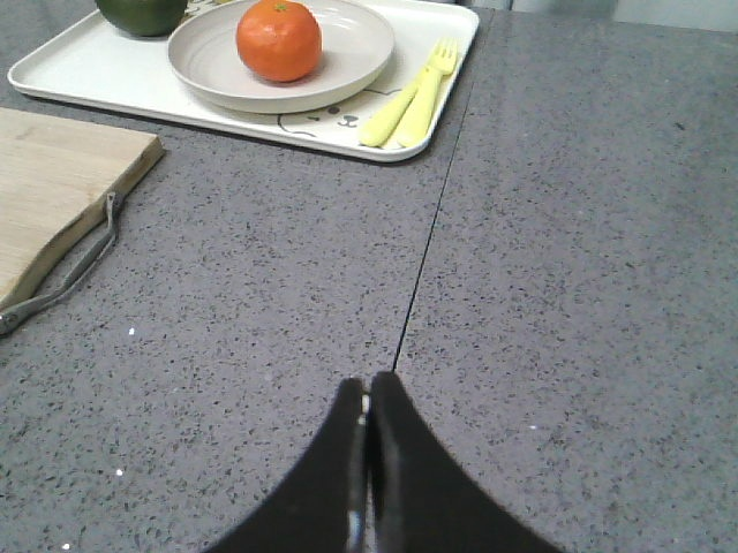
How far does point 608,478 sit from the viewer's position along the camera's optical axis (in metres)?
0.261

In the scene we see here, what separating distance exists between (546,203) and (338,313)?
171mm

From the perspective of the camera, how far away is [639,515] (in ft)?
0.820

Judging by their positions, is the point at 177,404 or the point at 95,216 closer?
the point at 177,404

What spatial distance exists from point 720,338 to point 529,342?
0.104m

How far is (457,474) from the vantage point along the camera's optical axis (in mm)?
77

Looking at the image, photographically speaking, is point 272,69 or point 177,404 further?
point 272,69

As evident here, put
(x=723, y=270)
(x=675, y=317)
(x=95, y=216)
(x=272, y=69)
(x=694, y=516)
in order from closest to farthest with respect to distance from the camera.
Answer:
1. (x=694, y=516)
2. (x=675, y=317)
3. (x=723, y=270)
4. (x=95, y=216)
5. (x=272, y=69)

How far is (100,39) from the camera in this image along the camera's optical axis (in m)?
0.568

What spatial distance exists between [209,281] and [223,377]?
0.230 feet

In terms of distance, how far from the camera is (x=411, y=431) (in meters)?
0.089

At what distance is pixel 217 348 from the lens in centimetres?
31.4

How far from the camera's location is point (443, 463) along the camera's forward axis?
0.263 ft

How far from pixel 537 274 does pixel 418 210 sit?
0.303ft

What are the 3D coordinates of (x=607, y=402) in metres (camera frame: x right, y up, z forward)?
(0.122, -0.070, 0.288)

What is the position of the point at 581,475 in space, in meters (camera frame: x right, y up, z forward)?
(0.099, -0.097, 0.263)

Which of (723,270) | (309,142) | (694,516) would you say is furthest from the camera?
(309,142)

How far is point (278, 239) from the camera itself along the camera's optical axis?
1.222ft

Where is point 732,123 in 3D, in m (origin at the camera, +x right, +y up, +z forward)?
(0.295, 0.112, 0.460)

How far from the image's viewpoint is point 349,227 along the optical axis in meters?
0.380

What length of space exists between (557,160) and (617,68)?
164mm

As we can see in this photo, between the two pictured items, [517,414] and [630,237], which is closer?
[517,414]

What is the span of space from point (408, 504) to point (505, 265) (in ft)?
0.975
